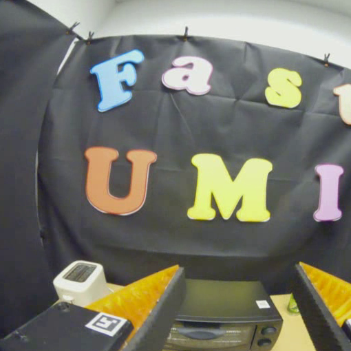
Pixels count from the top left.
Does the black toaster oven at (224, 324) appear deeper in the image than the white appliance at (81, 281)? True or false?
False.
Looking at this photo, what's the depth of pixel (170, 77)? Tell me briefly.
0.90 meters or so.
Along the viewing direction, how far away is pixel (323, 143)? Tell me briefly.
Depth: 0.81 meters.
